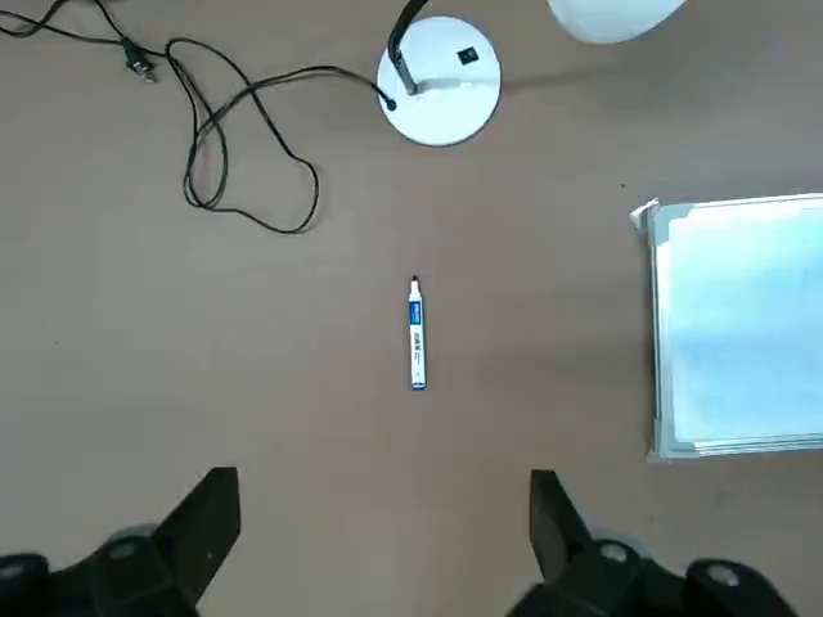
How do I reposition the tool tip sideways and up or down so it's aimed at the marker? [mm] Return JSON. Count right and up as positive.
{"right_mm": 3, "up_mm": 12}
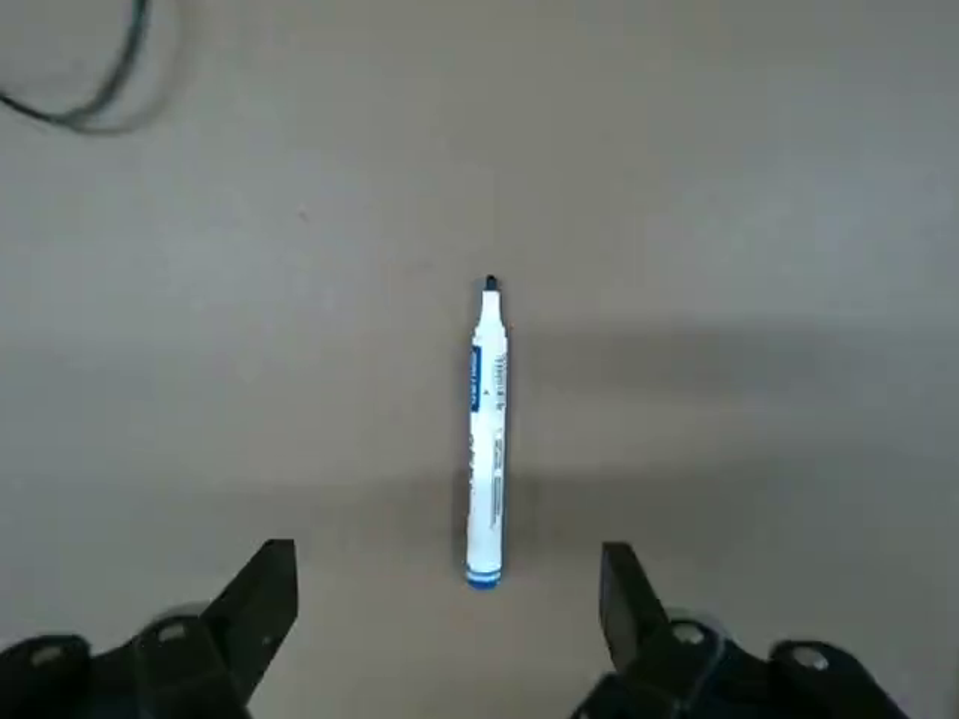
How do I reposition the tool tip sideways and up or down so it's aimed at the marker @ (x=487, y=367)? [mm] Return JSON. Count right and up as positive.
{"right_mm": 9, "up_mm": 38}
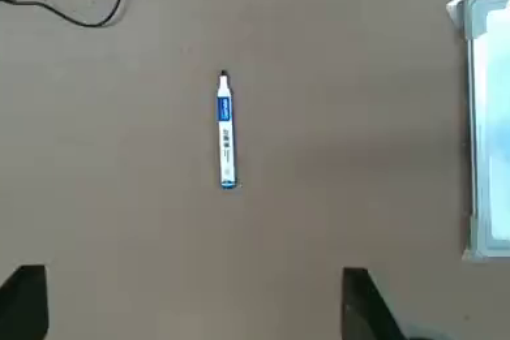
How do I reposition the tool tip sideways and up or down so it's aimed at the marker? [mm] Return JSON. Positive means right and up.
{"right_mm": 1, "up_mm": 13}
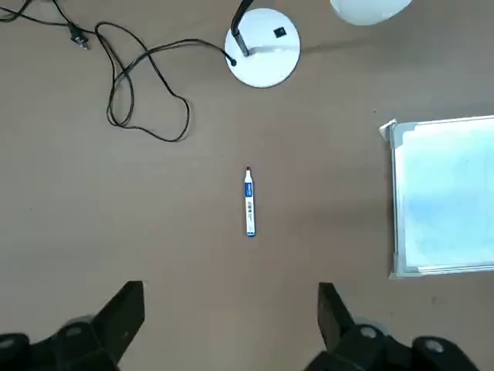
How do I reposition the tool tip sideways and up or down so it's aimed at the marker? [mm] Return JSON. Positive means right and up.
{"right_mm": 1, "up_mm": 8}
